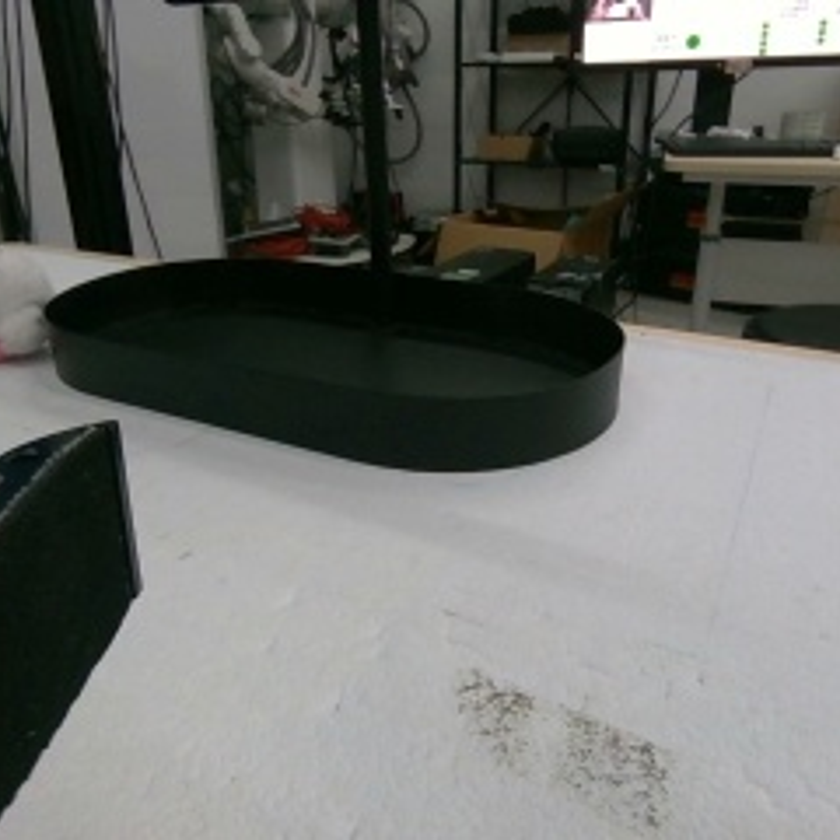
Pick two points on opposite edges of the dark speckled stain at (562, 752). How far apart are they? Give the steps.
Actual size: about 4.7 cm
Opposite edges: (459, 708), (668, 798)
Size in pixels = sqrt((668 - 459)^2 + (798 - 708)^2) = 228 px
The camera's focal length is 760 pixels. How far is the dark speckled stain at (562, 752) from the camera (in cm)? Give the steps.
Depth = focal length * actual size / size in pixels = 760 * 4.7 / 228 = 15.7 cm
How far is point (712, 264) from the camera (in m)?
1.70
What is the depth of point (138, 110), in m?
2.31
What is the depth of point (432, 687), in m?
0.18
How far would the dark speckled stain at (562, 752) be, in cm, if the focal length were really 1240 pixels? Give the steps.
Depth = focal length * actual size / size in pixels = 1240 * 4.7 / 228 = 25.6 cm
